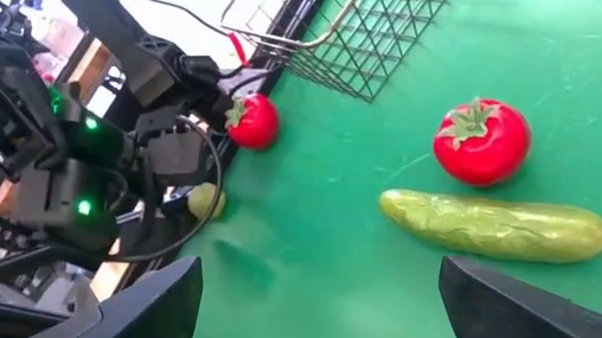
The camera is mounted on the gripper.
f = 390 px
What vertical correction in the tool frame aligns the tool tip with the tomato at 482,141? Tell me briefly.
The tomato at 482,141 is 0.6 centimeters up.
hmm, the green cucumber at 494,225... left of my hand or right? Tell me briefly.
Hmm, right.
How far should you strafe to line up with the tomato at 482,141? Tell me briefly.
Close to 12.9 centimeters to the right.
